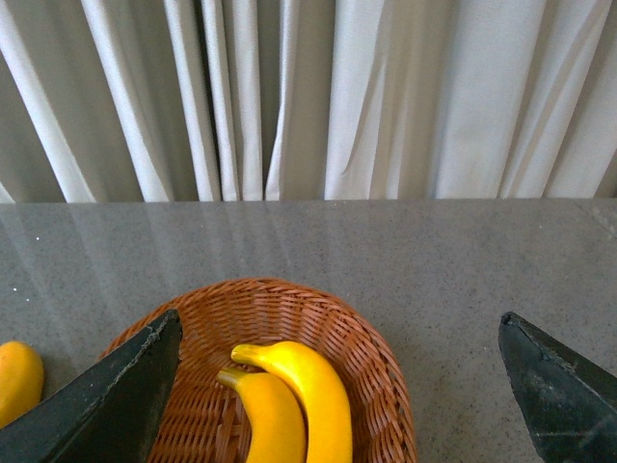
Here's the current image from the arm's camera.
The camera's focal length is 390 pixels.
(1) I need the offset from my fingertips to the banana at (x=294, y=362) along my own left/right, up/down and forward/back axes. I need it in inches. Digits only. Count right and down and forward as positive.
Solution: [-0.8, +7.0, +5.7]
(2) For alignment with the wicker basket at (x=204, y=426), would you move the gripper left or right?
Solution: left
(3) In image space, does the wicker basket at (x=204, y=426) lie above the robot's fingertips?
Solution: no
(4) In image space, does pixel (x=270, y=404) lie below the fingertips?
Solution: yes
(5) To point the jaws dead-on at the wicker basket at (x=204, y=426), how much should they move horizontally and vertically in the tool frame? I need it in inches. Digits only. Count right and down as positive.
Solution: [-3.6, +8.6]
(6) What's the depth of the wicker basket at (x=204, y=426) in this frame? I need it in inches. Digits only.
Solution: 12.1
